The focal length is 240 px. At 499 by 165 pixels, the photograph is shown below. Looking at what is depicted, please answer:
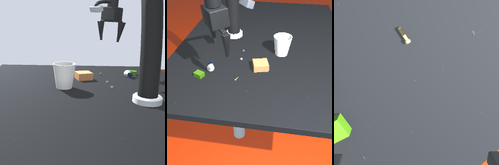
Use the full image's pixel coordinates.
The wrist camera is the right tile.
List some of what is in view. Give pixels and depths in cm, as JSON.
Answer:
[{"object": "bolt", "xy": [404, 35], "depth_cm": 26.3}]

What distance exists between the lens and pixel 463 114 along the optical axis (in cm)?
31.2

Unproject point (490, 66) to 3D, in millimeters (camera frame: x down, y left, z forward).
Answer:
(-19, -88, 290)

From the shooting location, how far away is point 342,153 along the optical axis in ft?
1.050

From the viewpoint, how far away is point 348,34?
0.262 m

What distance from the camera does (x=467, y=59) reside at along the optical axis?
284mm

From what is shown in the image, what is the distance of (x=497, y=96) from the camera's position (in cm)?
30.6

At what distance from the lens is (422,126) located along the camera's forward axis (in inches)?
12.34

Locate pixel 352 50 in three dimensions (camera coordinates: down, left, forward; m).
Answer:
(-0.038, 0.074, 0.269)

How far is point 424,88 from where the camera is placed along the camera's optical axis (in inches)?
11.58

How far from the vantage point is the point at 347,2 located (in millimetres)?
250

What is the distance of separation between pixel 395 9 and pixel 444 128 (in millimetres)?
165
